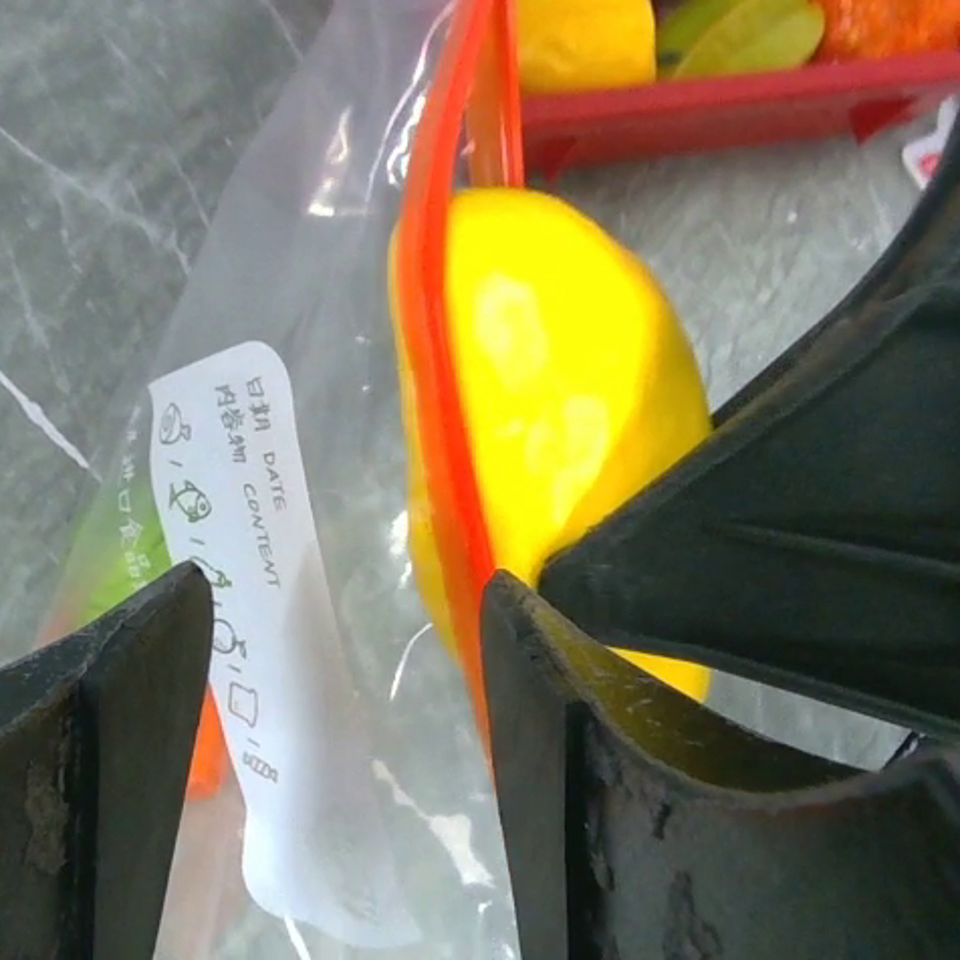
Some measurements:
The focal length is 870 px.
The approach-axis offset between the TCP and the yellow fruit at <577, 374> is 31 mm.
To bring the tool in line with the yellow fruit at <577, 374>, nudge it right.
